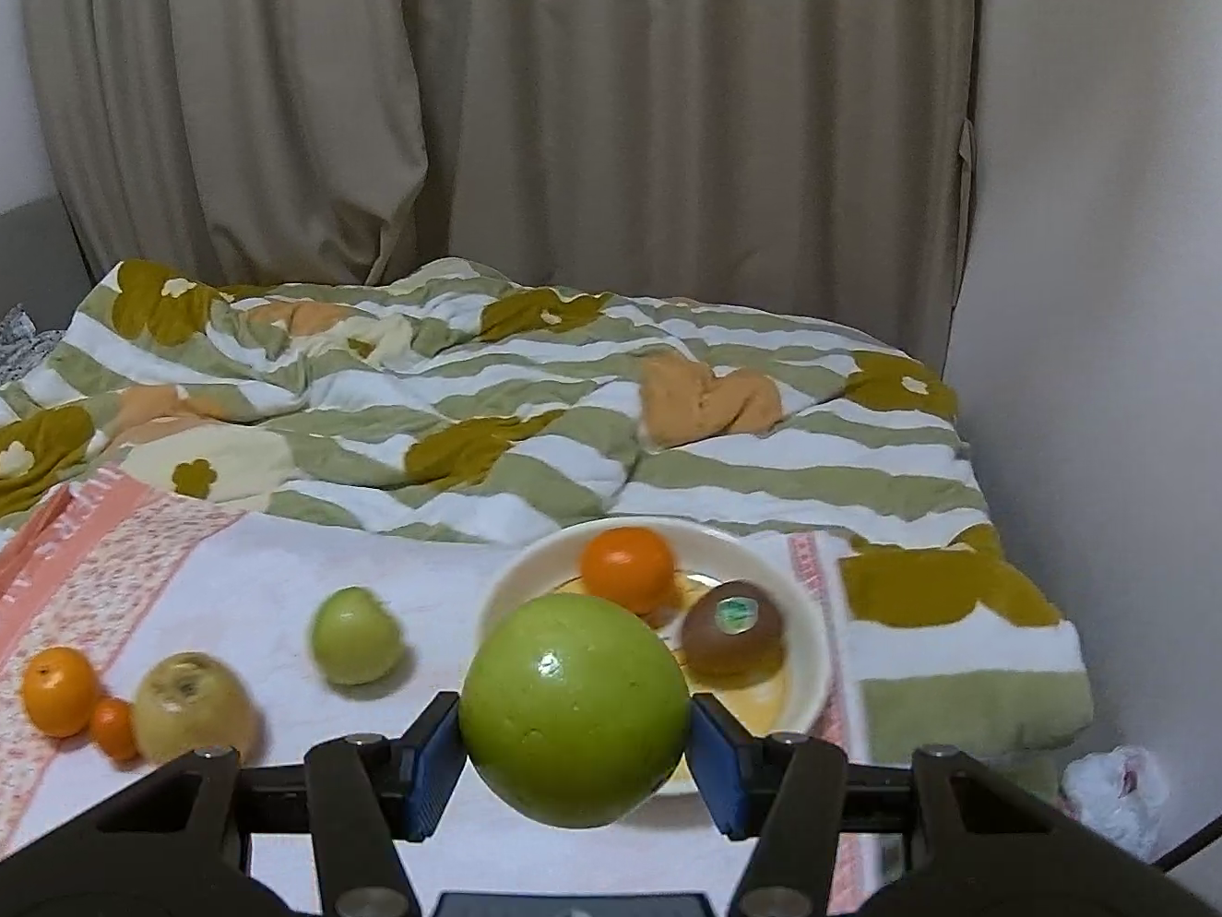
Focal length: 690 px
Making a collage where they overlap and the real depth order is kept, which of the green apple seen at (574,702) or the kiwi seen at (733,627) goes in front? the green apple
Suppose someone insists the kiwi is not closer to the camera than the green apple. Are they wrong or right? right
